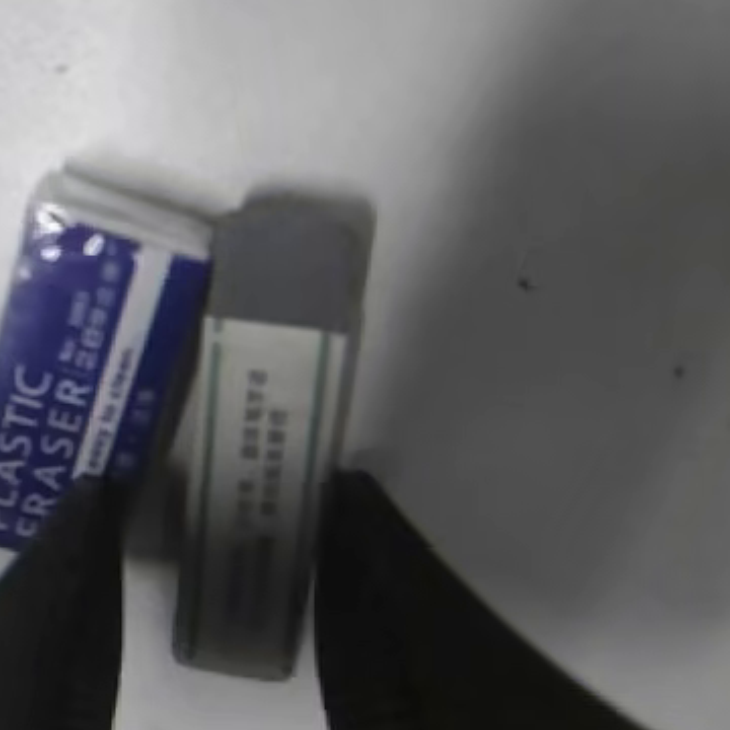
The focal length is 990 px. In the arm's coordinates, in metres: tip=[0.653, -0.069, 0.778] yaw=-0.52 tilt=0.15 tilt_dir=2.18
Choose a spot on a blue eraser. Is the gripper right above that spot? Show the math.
Blue eraser: pixel (78, 398)
Going straight down, the gripper lands at: (222, 557)
Offset right in the image: about -0.015 m
Offset up in the image: about 0.024 m
Image right, in the arm's axes = (cos(yaw), sin(yaw)) = (cos(-0.52), sin(-0.52)) = (0.868, -0.497)
Image up, in the arm's axes = (-sin(yaw), cos(yaw)) = (0.497, 0.868)
Move = offset right * image right + offset up * image up = -0.015 * (0.868, -0.497) + 0.024 * (0.497, 0.868) = (-0.001, 0.028) m
Goal = tip + move = (0.653, -0.069) + (-0.001, 0.028) = (0.652, -0.041) m
Distance to move = sqrt((-0.001)^2 + 0.028^2) = 0.028 m
Lined up (within 0.02 m)? 0.028 >= 0.02, so no
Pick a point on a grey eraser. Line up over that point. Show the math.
Grey eraser: pixel (264, 459)
Going straight down, the gripper lands at: (222, 557)
Offset right in the image: about 0.007 m
Offset up in the image: about 0.019 m
Image right, in the arm's axes = (cos(yaw), sin(yaw)) = (cos(-0.52), sin(-0.52)) = (0.868, -0.497)
Image up, in the arm's axes = (-sin(yaw), cos(yaw)) = (0.497, 0.868)
Move = offset right * image right + offset up * image up = 0.007 * (0.868, -0.497) + 0.019 * (0.497, 0.868) = (0.016, 0.013) m
Goal = tip + move = (0.653, -0.069) + (0.016, 0.013) = (0.669, -0.056) m
Distance to move = sqrt(0.016^2 + 0.013^2) = 0.021 m
Lined up before the move (within 0.02 m)? 0.021 >= 0.02, so no
